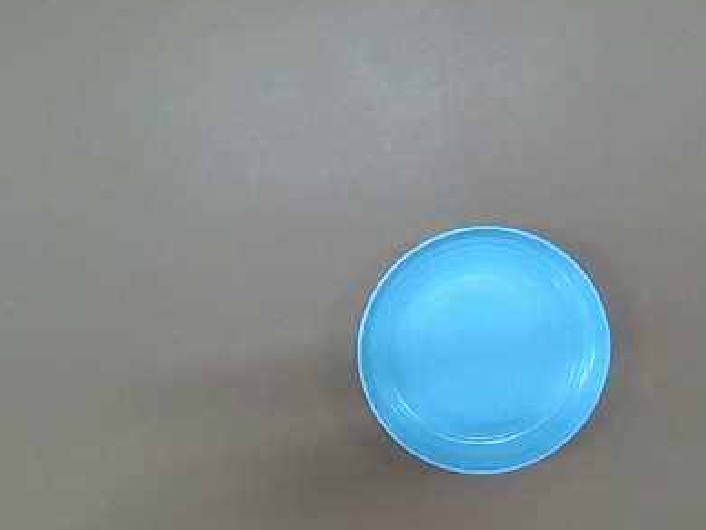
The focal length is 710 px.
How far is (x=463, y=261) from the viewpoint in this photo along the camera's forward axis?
21.69 inches

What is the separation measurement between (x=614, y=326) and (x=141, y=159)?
39.8cm

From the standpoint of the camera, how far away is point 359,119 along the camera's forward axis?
1.821 feet

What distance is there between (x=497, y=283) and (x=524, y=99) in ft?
0.473

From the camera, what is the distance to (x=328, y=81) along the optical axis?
0.554 metres

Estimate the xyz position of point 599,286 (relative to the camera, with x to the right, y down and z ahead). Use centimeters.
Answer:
(19.9, 1.8, 55.4)

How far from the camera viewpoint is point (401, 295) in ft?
1.817

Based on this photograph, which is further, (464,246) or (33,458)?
(33,458)

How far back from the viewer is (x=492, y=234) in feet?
1.757

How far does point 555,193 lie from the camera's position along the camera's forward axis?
1.805 ft

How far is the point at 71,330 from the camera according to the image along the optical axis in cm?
58.3

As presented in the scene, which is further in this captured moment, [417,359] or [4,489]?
[4,489]

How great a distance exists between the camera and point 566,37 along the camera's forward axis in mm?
540

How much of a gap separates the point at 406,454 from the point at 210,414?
0.165 metres

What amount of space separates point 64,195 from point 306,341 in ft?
0.723

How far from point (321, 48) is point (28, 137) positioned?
9.34 inches

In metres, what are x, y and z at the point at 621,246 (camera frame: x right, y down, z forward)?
(0.215, -0.015, 0.550)

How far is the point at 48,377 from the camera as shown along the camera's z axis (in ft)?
1.928

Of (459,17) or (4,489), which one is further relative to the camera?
(4,489)

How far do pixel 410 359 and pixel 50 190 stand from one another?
31.2cm

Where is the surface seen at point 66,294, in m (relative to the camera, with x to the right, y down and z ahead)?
(-0.227, 0.024, 0.581)
